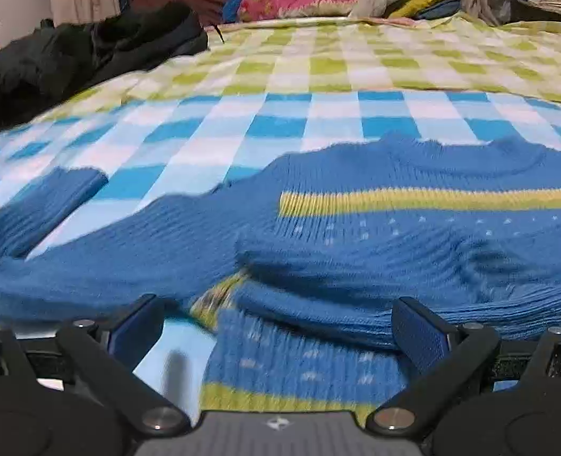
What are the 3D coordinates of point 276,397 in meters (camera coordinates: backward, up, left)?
(-0.142, -0.065, 0.001)

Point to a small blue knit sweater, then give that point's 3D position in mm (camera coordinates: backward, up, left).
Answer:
(460, 249), at (-181, -11, -88)

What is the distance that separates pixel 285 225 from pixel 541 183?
0.658 ft

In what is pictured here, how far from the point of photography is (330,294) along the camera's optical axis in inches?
6.84

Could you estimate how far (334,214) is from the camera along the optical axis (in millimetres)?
247

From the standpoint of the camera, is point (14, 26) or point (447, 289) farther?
point (14, 26)

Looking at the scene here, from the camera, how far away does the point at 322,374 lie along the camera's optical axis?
0.151 m

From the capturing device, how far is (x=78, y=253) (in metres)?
0.212

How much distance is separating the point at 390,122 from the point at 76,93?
569 millimetres

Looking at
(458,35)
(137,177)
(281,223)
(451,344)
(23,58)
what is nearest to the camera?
(451,344)

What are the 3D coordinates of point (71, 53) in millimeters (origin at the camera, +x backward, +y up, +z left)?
(-606, 318, 387)

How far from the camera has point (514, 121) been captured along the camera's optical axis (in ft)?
1.212

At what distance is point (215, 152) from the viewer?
0.344 metres

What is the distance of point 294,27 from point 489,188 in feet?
2.851

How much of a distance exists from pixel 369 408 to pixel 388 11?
1638mm

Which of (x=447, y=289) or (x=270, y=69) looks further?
(x=270, y=69)

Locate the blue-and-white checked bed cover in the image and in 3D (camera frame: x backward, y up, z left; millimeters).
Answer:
(274,122), at (-395, 108, 6)

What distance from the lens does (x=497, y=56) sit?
60.2cm

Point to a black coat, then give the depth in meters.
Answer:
(62, 69), 0.586 meters

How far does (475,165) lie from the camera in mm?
281
